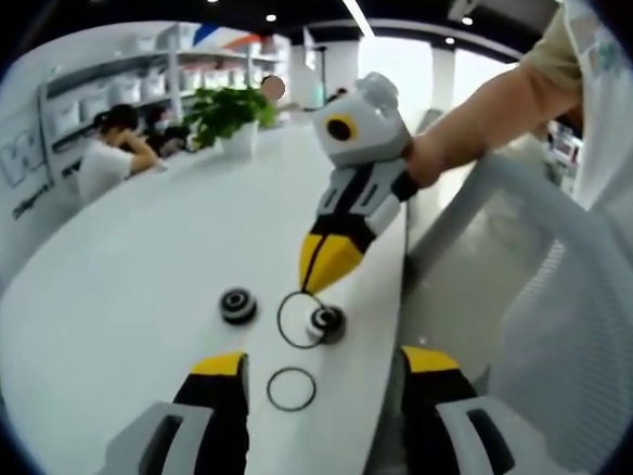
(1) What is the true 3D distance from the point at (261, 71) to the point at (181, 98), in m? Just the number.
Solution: 1.945
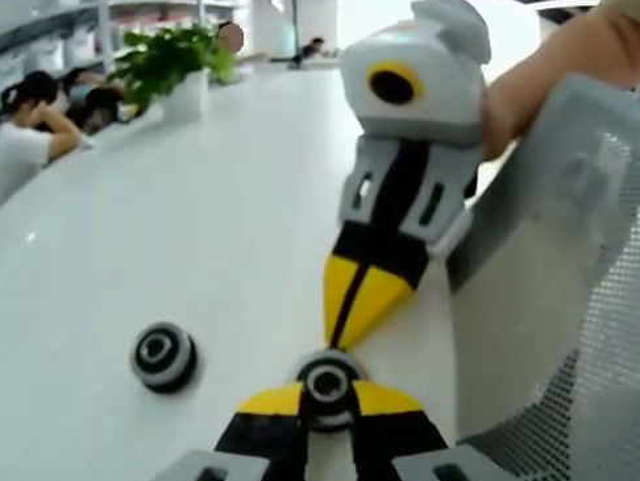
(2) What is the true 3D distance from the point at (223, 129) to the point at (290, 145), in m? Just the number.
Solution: 0.208
